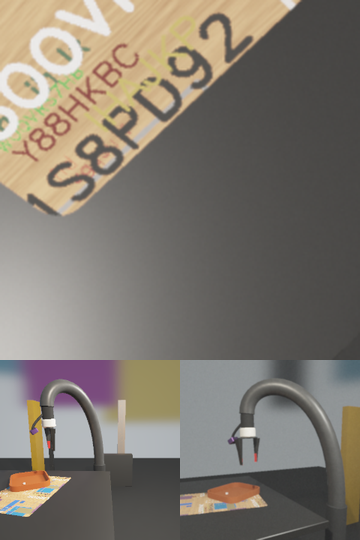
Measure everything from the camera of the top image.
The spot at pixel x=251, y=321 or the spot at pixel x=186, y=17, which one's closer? spot at pixel x=186, y=17
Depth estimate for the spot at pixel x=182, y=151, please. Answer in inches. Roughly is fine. 13
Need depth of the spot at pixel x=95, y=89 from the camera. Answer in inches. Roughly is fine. 12
